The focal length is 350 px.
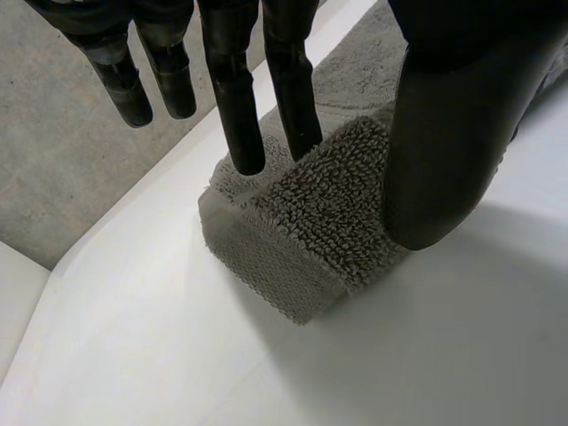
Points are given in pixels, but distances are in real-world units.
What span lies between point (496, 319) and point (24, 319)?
0.532m

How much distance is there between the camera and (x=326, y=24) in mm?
512

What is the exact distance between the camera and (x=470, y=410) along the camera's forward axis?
0.081m

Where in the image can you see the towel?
[311,223]

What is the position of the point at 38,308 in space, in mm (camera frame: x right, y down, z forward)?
(-324, 122, 454)

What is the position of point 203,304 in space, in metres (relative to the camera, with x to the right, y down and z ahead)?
(-0.043, 0.047, 0.186)

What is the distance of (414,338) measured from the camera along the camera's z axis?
0.101m

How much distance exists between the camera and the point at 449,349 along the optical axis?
93 mm

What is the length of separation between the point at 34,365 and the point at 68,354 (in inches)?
2.98

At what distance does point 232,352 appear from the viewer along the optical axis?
0.146 metres

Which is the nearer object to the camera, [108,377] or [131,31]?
[108,377]

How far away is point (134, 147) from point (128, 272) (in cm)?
35.1

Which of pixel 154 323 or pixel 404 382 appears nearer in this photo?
pixel 404 382

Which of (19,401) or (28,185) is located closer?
(19,401)

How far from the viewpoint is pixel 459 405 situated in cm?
8.3

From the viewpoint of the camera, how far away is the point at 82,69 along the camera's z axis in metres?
0.527

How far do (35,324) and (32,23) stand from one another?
0.413 metres

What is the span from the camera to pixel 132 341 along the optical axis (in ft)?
0.693
